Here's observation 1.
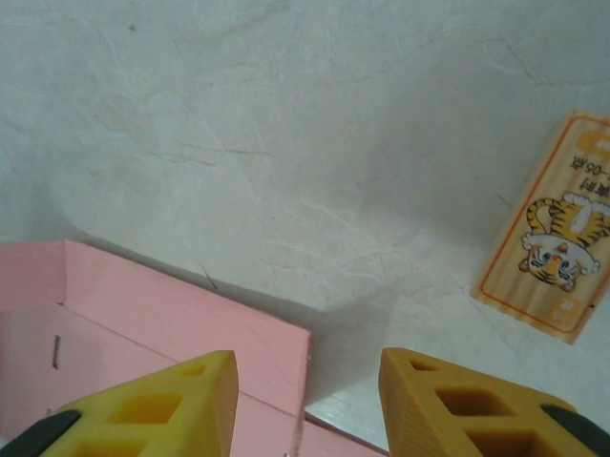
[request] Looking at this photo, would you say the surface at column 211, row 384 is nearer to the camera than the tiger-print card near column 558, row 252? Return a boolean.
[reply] true
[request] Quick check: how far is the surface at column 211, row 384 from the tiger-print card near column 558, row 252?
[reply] 9.7 cm
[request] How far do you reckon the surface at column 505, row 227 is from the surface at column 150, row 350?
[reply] 16.3 cm
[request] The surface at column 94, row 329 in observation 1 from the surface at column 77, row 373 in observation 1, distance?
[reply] 3.0 cm
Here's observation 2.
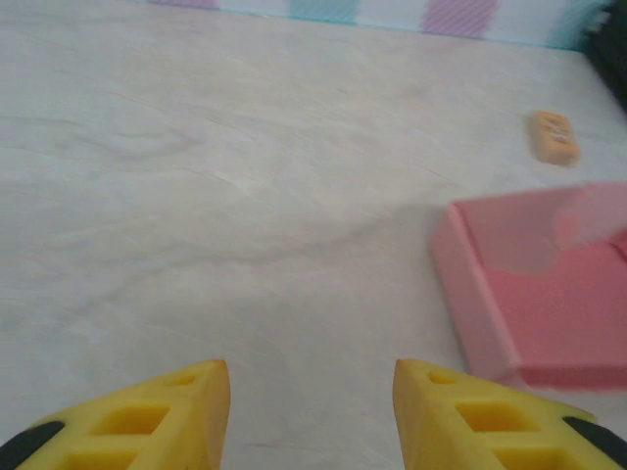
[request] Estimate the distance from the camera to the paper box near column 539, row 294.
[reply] 25.2 cm
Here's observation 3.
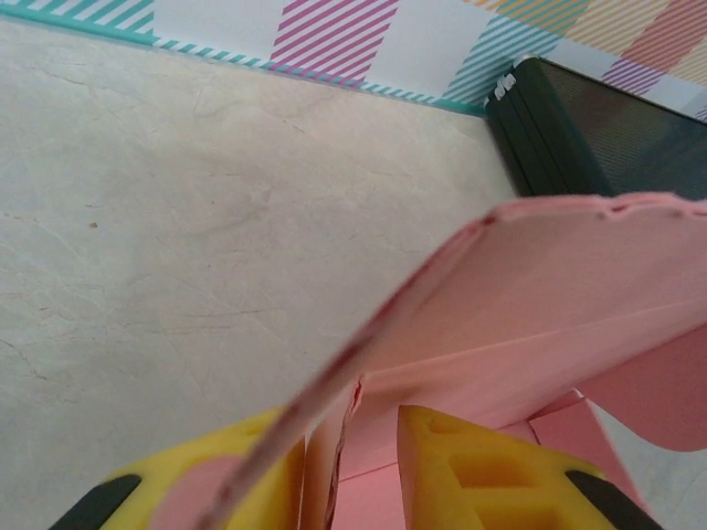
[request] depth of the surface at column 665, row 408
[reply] 16.4 cm
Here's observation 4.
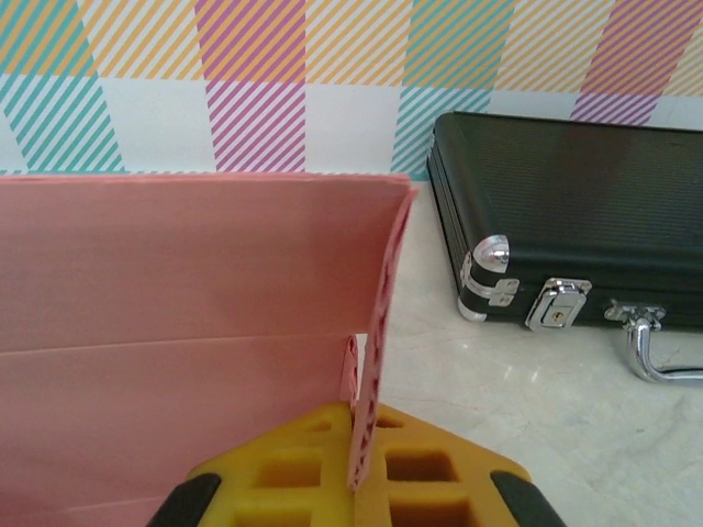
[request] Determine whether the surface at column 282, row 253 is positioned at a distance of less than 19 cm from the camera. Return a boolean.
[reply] true
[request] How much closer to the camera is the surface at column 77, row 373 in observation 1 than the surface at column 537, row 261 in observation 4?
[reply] 3.8 cm
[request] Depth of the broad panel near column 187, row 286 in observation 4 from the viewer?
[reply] 9.2 cm
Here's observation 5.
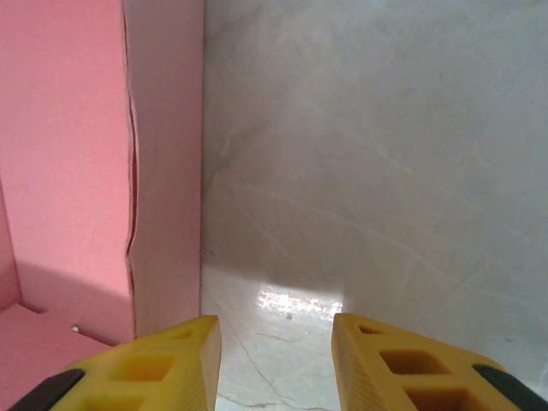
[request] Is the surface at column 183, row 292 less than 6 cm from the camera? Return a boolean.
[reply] false
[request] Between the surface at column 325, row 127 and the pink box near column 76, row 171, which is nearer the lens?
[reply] the surface at column 325, row 127
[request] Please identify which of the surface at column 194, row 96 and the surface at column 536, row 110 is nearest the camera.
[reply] the surface at column 536, row 110
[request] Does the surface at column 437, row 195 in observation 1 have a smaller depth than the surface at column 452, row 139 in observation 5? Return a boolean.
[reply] false
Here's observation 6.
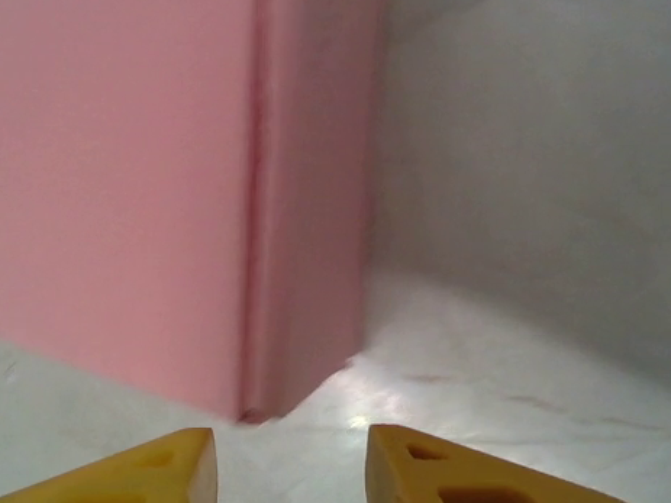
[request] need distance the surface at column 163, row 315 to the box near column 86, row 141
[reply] 3.9 cm
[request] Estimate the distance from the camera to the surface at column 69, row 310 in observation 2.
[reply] 21.1 cm
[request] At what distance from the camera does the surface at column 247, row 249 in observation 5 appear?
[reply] 10.7 cm
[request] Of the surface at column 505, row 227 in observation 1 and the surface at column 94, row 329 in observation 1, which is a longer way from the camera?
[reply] the surface at column 94, row 329 in observation 1
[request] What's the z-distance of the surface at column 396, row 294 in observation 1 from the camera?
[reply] 13.6 cm
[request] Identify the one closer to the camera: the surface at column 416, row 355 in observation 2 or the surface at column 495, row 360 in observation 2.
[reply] the surface at column 495, row 360 in observation 2
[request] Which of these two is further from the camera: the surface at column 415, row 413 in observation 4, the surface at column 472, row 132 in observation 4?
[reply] the surface at column 472, row 132 in observation 4
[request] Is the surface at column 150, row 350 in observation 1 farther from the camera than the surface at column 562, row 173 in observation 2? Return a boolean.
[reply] false
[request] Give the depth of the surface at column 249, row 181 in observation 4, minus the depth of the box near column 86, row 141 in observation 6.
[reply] -3.3 cm
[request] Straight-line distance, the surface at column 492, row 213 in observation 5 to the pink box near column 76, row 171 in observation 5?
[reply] 12.3 cm
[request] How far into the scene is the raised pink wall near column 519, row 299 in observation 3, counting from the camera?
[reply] 7.7 cm
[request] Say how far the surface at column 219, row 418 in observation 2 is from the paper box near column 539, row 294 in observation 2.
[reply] 24.0 cm
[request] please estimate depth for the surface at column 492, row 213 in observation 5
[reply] 7.8 cm
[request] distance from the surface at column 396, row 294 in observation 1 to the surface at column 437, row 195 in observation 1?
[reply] 3.8 cm
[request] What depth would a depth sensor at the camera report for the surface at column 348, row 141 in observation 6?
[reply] 11.9 cm
